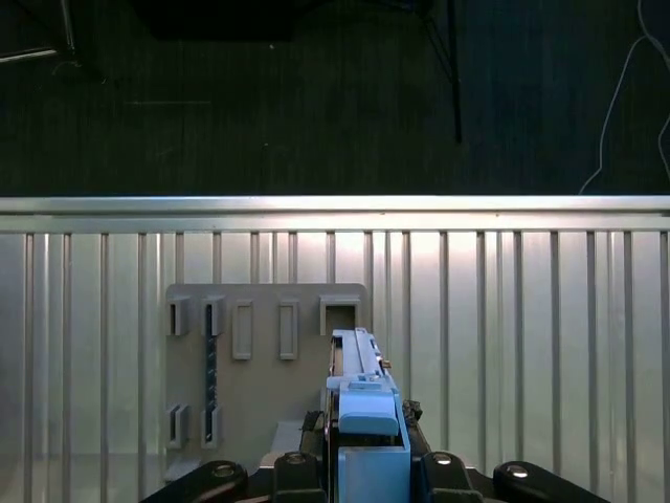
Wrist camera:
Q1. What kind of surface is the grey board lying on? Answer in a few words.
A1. A silver, grooved metal table

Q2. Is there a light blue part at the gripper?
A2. Yes, there is a light blue part at the gripper.

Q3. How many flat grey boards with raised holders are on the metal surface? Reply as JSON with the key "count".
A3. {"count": 1}

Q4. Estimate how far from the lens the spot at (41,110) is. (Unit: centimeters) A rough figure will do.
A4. 125 centimetres

